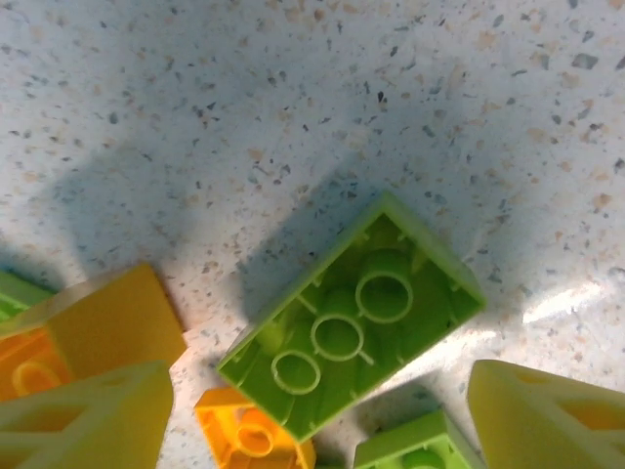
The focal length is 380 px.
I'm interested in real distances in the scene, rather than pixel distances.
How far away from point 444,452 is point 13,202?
6.32 inches

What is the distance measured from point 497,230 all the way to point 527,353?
0.124 feet

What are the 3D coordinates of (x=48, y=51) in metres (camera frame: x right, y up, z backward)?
(-0.076, 0.054, -0.109)

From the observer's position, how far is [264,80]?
0.099 m

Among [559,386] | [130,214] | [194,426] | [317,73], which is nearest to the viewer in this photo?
[559,386]

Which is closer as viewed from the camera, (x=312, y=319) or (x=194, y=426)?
(x=312, y=319)

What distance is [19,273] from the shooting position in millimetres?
137

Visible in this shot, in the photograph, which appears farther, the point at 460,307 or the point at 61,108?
the point at 61,108

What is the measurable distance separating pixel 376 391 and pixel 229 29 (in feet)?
0.369

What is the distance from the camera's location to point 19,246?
13.3 centimetres

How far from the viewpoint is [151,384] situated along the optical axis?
0.273 feet

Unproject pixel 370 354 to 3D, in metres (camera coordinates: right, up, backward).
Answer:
(0.014, -0.028, -0.093)

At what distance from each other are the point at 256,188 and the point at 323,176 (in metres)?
0.020

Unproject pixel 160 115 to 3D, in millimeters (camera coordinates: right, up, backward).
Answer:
(-43, 35, -108)

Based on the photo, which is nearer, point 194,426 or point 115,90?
point 115,90

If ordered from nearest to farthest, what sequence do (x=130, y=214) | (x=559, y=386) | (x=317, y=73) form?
(x=559, y=386) < (x=317, y=73) < (x=130, y=214)

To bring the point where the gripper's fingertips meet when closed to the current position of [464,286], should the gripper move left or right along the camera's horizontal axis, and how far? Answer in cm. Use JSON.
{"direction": "right", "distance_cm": 3.0}

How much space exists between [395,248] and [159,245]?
0.074m

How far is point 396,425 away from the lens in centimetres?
12.3

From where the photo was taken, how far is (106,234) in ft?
0.406

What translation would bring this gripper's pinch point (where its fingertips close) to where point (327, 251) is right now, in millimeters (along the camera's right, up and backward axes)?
(2, 31, -8)

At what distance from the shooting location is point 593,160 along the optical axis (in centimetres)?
8.9

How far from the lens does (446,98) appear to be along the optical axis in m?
0.092

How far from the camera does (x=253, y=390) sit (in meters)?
0.102

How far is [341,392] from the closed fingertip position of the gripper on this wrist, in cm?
0.8

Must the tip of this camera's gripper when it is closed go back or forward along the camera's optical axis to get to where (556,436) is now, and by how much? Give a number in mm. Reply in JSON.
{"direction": "back", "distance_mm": 31}
